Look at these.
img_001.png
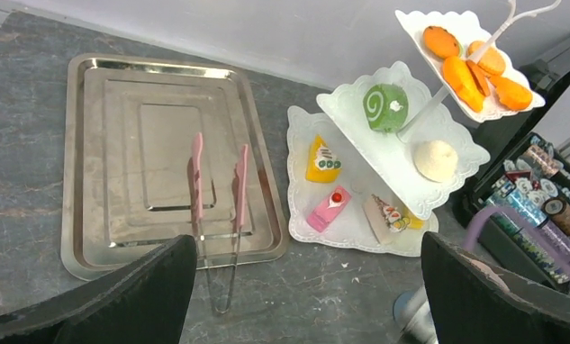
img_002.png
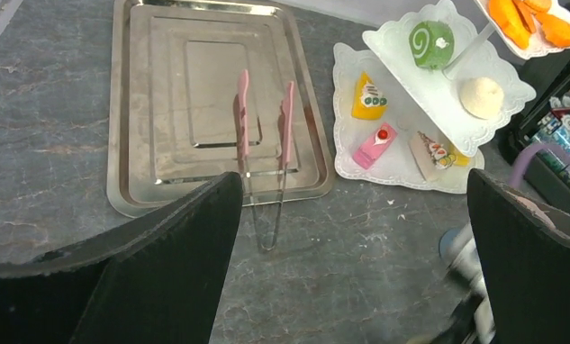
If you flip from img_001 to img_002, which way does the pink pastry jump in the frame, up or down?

up

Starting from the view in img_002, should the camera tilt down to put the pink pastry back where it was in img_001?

no

